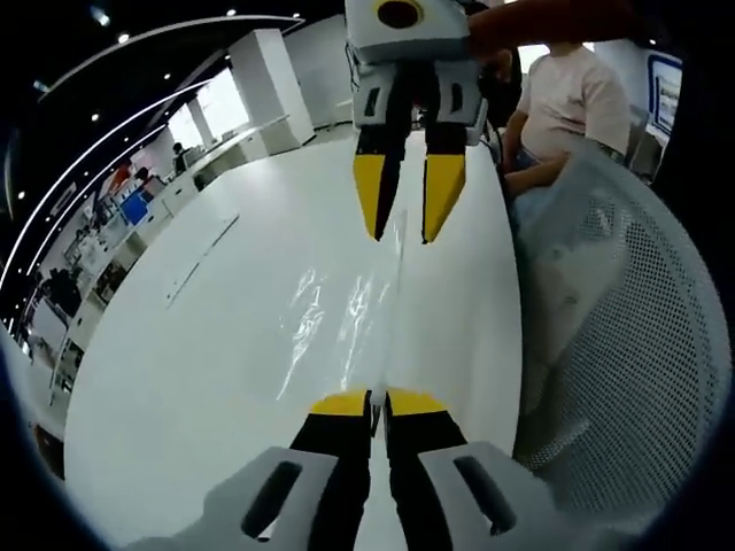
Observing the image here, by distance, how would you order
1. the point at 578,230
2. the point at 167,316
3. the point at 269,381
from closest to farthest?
the point at 578,230 < the point at 269,381 < the point at 167,316

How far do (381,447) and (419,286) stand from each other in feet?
0.571

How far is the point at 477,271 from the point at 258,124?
480.4cm

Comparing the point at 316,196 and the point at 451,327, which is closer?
the point at 451,327

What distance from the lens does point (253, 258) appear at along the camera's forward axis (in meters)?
0.391

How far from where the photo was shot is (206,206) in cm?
74.2

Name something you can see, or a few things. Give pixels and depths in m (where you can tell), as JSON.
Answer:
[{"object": "white table", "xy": [195, 356], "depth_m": 0.271}, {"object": "pink shirt", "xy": [581, 98]}, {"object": "clear plastic zip bag", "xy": [345, 321]}, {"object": "thin strip", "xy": [201, 258], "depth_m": 0.456}]

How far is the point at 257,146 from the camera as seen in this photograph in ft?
8.894

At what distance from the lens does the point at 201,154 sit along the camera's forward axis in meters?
2.939

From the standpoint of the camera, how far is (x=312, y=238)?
0.386 metres

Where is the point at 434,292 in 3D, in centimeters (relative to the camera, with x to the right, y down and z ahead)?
(6.5, 1.5, 26.2)

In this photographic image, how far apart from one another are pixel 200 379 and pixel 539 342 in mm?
404

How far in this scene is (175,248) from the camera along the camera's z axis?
22.22 inches

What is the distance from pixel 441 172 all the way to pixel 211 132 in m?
6.447

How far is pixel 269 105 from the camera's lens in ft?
10.189

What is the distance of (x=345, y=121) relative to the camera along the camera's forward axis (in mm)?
4083

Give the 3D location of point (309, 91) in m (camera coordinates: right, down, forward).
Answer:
(-1.315, -3.749, 3.685)

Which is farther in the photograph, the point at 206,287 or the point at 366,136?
the point at 206,287
